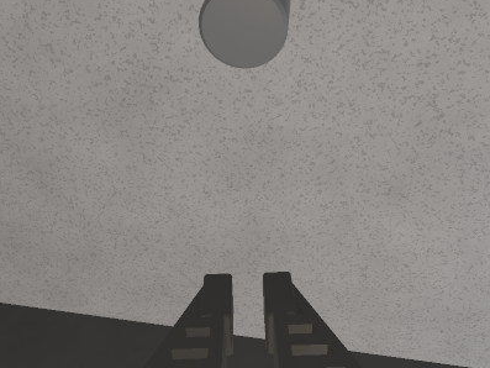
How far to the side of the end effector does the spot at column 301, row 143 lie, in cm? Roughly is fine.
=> 4 centimetres right or so.
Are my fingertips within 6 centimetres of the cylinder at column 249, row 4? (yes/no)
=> No
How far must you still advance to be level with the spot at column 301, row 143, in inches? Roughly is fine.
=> 7 inches.
